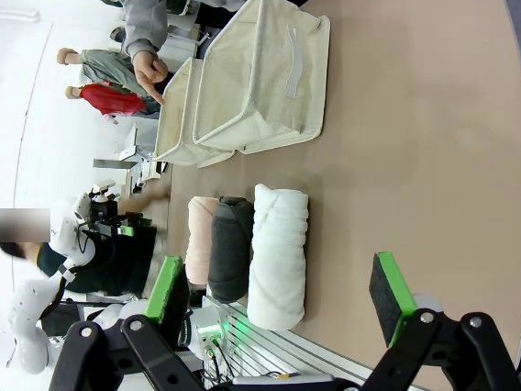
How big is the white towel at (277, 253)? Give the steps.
Physical size ≈ 20.6 cm
Opposite edges: (275, 330), (280, 190)
Apparent size = sqrt((280 - 275)^2 + (330 - 190)^2) = 140 px
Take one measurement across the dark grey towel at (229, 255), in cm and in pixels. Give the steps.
Physical size ≈ 21.0 cm
Opposite edges: (226, 302), (234, 197)
Apparent size = sqrt((234 - 226)^2 + (302 - 197)^2) = 105 px
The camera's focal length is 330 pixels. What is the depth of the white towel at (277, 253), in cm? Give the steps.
Distance = focal length * physical size / apparent size = 330 * 20.6 / 140 = 48.6 cm
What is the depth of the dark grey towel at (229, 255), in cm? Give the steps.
Distance = focal length * physical size / apparent size = 330 * 21.0 / 105 = 66.0 cm
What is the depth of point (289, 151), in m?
0.580
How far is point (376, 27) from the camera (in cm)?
43.3
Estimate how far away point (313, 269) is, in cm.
48.6
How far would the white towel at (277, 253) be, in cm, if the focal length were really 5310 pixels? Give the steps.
Distance = focal length * physical size / apparent size = 5310 * 20.6 / 140 = 781.3 cm
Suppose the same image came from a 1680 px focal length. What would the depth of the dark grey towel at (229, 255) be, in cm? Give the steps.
Distance = focal length * physical size / apparent size = 1680 * 21.0 / 105 = 336.0 cm
